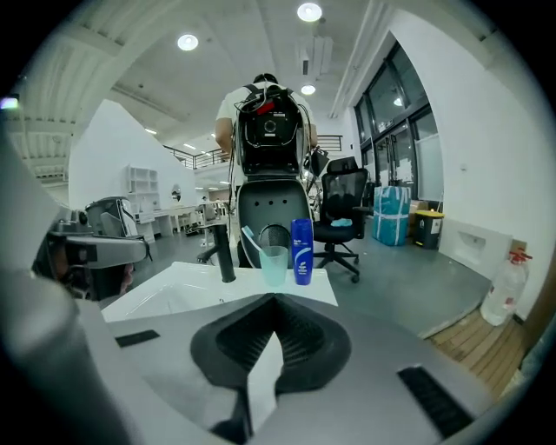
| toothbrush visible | Yes. |
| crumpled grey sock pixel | Not in the image. |
